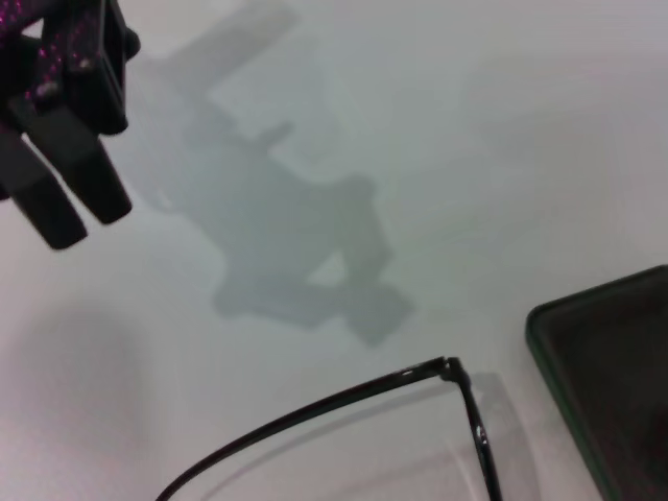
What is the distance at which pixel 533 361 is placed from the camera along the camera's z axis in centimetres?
25.8

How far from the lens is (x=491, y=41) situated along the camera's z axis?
0.347 metres

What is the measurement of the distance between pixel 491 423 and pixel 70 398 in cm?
18.0

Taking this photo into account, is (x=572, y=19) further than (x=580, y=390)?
Yes

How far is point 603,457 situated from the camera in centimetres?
23.2

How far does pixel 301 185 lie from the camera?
1.042 ft

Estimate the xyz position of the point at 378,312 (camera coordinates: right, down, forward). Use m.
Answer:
(0.016, 0.027, 0.276)

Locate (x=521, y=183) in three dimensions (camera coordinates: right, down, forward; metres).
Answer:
(0.085, -0.032, 0.298)

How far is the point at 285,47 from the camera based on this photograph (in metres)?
0.371

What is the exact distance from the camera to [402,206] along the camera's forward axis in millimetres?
302

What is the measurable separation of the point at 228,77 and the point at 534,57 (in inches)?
6.72

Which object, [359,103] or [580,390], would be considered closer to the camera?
[580,390]

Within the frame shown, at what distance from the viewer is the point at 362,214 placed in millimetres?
303

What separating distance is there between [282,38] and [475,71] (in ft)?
0.382

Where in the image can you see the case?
[616,365]

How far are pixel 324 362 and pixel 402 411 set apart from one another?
38 mm

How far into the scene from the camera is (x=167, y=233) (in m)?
0.320
